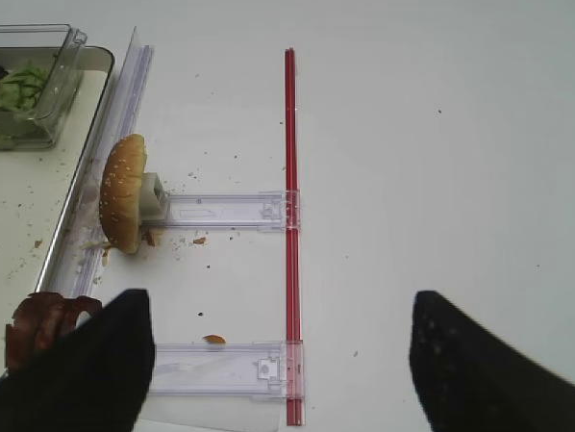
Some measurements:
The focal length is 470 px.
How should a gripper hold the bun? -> Gently, without squashing it
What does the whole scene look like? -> A pale work surface has clear plastic strips and a long thin stripe running along it. On the left are a bread bun standing on its edge, a dark reddish-brown item and a clear container of leafy greens. A few crumbs are scattered nearby, and two dark blurry gripper tips show at the bottom.
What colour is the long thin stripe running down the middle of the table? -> Red
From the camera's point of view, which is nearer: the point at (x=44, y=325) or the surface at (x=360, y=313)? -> The point at (x=44, y=325) is in front.
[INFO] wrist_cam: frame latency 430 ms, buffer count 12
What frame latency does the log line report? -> 430 ms
